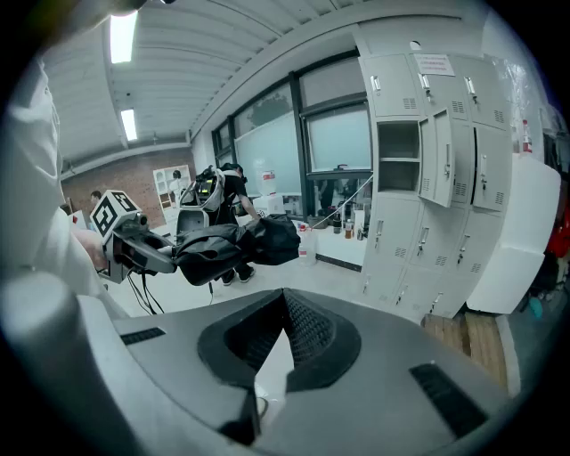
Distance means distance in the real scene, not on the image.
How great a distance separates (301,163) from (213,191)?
3.846 feet

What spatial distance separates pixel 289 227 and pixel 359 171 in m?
1.501

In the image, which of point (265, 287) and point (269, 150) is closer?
point (265, 287)

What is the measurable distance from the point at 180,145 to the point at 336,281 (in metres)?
4.837

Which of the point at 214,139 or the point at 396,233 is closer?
the point at 396,233

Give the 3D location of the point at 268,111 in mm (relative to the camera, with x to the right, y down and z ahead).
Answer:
(-268, -1874, 1808)

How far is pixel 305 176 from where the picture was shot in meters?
1.739

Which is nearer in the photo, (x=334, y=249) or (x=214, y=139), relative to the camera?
(x=334, y=249)

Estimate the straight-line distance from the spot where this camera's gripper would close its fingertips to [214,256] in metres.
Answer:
0.122

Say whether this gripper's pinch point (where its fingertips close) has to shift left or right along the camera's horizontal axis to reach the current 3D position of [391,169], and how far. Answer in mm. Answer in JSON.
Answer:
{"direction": "right", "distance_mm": 874}

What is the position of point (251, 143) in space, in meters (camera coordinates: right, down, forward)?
(-0.617, -1.527, 2.236)

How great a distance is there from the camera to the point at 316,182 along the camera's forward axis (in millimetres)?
1778

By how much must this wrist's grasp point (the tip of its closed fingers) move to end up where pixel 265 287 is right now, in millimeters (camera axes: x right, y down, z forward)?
(-204, 625, 1300)

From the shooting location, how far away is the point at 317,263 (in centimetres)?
167.3

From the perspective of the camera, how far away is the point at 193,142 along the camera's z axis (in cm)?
311.4

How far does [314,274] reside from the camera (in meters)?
1.495

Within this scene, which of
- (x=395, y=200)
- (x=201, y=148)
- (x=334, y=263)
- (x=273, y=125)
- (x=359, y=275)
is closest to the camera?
(x=395, y=200)

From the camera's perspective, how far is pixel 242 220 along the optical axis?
8.555 ft

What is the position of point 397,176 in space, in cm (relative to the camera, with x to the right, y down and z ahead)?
(91.3, -39.9, 86.7)

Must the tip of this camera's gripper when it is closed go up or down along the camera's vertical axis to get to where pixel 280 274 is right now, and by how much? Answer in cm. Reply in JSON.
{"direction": "down", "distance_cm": 53.3}

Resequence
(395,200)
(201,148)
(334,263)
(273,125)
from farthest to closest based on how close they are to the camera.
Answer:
(201,148), (273,125), (334,263), (395,200)

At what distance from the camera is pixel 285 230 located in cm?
21.7

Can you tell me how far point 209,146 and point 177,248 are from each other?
12.775 feet

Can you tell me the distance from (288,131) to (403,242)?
6.294 feet

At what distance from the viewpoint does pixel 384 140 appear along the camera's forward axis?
0.809 meters

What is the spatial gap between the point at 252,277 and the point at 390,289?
1.427 metres

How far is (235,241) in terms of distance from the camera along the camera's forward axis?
0.202 metres
